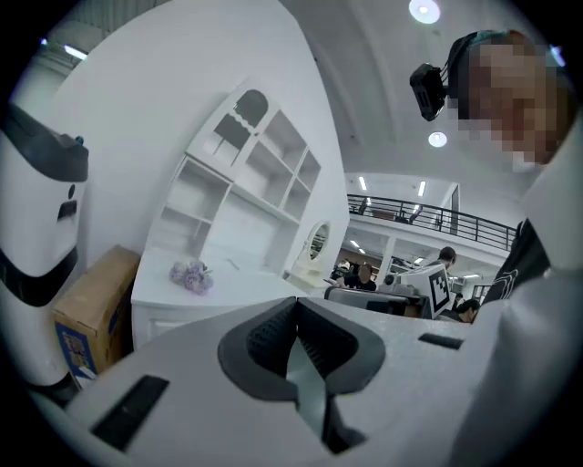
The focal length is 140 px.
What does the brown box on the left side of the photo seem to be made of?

The brown box seems to be made of cardboard.

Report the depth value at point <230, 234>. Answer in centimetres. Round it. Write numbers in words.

One hundred one centimetres.

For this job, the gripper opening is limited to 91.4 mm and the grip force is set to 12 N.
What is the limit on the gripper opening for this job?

91.4 mm

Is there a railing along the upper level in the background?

Yes, there is.

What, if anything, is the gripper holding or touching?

It does not appear to be holding any object.

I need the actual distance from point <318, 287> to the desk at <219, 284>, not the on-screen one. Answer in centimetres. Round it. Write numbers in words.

One hundred eleven centimetres.

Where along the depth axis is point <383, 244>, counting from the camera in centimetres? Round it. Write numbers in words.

Four hundred forty-five centimetres.

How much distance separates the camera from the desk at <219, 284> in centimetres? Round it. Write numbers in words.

Fifty-nine centimetres.

